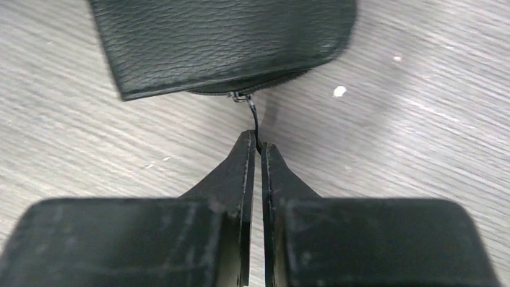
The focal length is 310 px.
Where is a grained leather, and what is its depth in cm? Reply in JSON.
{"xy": [224, 14], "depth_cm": 12.4}
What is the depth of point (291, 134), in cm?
15.0
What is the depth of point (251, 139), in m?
0.14
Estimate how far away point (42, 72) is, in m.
0.16
